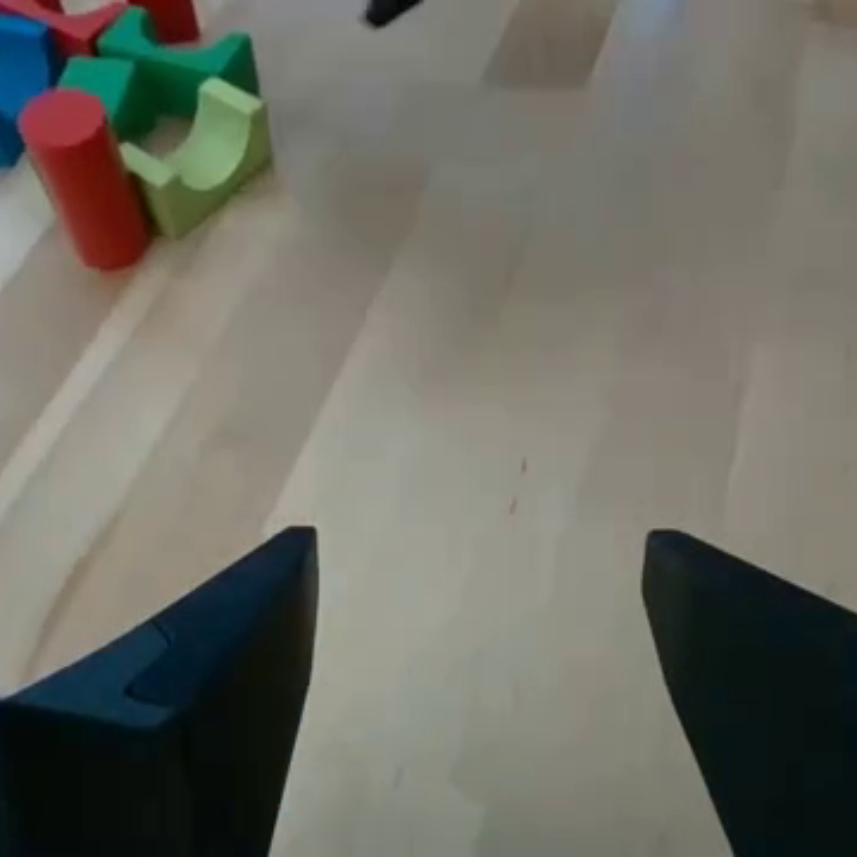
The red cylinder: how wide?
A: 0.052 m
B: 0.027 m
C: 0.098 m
B
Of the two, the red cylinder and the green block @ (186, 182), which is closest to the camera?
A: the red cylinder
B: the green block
A
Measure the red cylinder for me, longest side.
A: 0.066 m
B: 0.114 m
A
